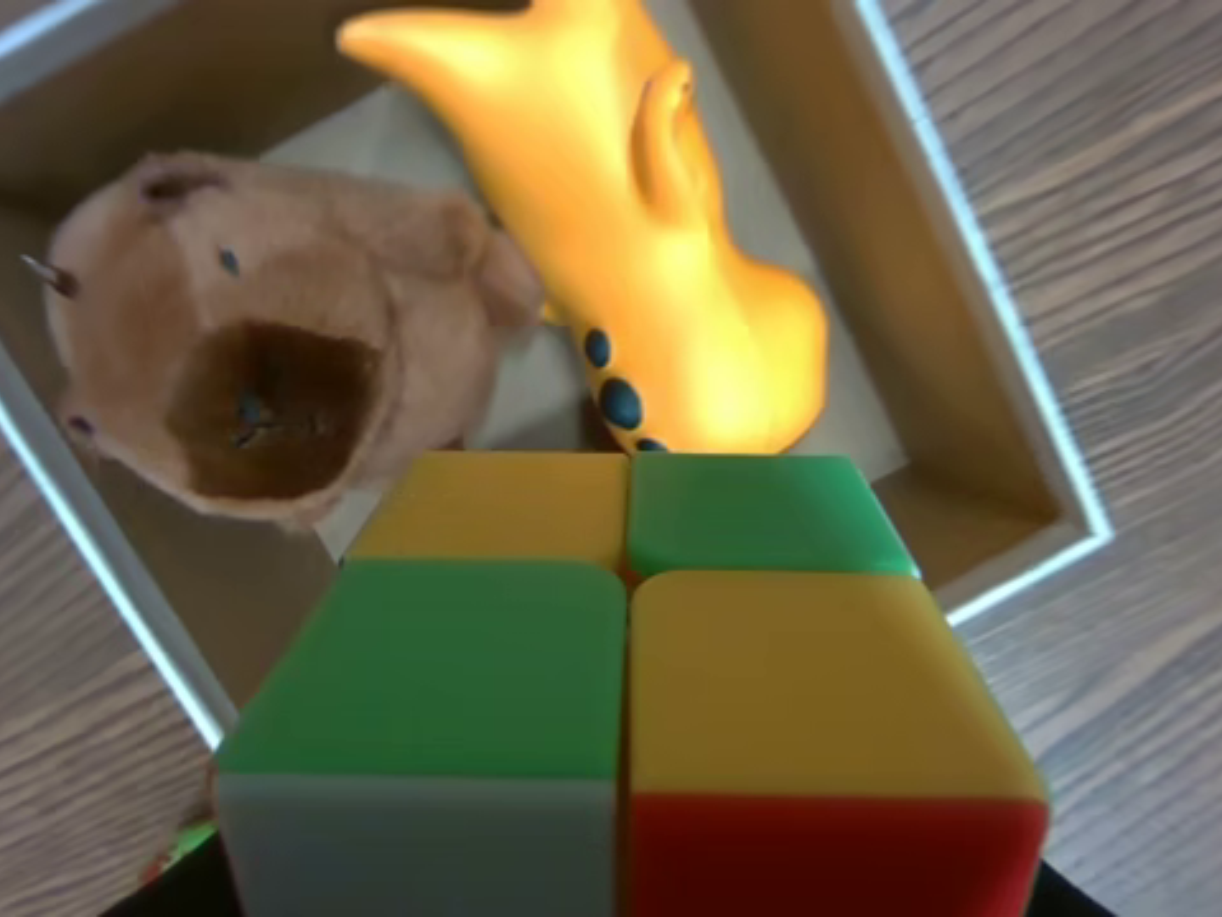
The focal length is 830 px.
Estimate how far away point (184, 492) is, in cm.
15.8
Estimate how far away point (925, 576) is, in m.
0.190
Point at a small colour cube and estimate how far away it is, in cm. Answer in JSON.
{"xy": [413, 765], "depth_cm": 4.9}
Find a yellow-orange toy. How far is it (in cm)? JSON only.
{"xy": [556, 80], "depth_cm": 18.7}
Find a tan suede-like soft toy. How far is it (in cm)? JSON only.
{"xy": [288, 304], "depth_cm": 15.4}
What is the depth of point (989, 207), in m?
0.262
